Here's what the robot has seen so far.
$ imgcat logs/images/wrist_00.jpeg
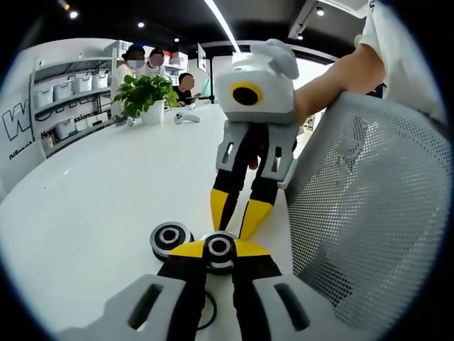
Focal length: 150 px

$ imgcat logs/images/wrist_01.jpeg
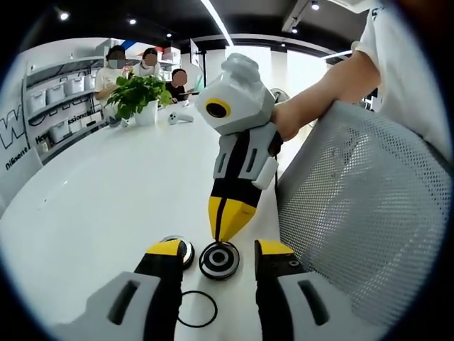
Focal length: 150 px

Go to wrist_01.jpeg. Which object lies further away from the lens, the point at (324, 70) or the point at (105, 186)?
My answer is the point at (324, 70).
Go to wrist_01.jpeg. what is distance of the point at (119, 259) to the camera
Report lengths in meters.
Around 0.135 m.
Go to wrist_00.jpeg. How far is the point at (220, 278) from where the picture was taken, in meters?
Close to 0.109 m.
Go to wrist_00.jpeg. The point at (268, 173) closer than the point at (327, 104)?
yes
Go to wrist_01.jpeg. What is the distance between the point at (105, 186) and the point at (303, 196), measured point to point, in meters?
Estimated: 0.390 m.
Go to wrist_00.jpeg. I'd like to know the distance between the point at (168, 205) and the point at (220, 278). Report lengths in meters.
Just about 0.121 m.
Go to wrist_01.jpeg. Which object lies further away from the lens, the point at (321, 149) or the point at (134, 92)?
The farther one is the point at (134, 92).
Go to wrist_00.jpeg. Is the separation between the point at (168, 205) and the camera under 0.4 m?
yes
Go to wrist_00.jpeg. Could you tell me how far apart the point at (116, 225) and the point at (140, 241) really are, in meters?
That's roughly 0.051 m.
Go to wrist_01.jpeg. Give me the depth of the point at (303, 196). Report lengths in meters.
0.198 m or so.
